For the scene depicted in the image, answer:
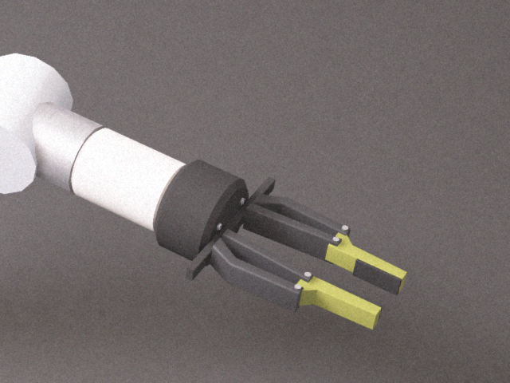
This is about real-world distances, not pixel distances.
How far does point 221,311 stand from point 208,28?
0.387 m

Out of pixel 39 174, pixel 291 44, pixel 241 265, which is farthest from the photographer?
pixel 291 44

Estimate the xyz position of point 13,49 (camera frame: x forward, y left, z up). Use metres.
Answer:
(1.605, 0.241, 0.141)

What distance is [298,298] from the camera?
109.0 cm

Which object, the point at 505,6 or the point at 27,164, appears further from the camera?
the point at 505,6

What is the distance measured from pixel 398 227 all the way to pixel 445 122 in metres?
0.154

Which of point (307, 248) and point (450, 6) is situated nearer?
point (307, 248)

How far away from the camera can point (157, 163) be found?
1141 millimetres

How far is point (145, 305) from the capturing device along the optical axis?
4.465 ft

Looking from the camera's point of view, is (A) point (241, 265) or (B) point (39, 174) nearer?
(A) point (241, 265)

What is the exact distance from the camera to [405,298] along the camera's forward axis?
1.374 m

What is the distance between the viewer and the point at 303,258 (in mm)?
1405

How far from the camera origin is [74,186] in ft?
3.796

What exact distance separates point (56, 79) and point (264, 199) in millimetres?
183

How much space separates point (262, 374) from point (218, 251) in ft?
0.760

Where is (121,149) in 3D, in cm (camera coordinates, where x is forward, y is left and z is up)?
(114.7, 9.5, 3.0)

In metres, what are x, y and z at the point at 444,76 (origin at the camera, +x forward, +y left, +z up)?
(1.590, -0.187, 0.114)

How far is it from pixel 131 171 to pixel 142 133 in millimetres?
384

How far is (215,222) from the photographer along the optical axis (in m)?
1.113

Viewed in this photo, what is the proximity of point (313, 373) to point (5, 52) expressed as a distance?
1.653ft

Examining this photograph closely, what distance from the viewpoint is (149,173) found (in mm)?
1135

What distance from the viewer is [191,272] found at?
109.5 centimetres

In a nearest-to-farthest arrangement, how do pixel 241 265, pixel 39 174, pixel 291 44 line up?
pixel 241 265, pixel 39 174, pixel 291 44
